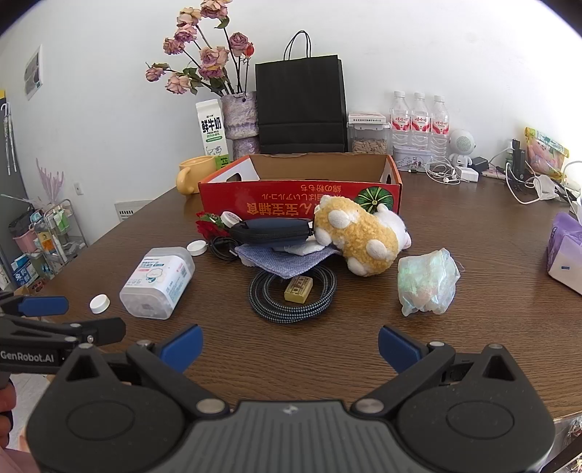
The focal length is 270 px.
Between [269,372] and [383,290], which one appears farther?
[383,290]

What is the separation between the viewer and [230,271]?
336mm

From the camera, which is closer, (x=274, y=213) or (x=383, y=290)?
(x=383, y=290)

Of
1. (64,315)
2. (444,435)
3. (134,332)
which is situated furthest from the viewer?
(64,315)

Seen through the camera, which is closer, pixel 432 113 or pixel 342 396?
pixel 342 396

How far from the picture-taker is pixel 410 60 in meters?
0.580

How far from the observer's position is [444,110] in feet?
2.000

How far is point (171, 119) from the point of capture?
90.4 cm

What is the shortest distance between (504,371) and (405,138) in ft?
2.571

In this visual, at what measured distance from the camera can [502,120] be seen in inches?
22.49

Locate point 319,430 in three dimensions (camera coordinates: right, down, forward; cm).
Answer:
(0.6, 3.4, 4.8)

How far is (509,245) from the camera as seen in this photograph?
32.9 centimetres

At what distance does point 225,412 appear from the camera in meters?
0.054

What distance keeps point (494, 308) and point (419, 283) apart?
116 mm

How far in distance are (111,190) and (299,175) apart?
3.893 feet

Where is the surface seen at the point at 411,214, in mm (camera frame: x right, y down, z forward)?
(208, -84, 435)

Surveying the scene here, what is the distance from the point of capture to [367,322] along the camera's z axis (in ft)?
0.808

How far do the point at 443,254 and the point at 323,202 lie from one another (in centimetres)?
14.1

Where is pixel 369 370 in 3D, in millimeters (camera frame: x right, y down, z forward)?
(63, 88, 203)

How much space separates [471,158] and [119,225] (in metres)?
1.006

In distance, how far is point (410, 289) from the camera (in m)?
0.219

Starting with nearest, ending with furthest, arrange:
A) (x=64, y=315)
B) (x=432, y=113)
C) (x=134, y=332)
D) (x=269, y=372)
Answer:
(x=269, y=372) < (x=134, y=332) < (x=64, y=315) < (x=432, y=113)

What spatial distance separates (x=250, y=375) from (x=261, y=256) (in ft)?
0.438
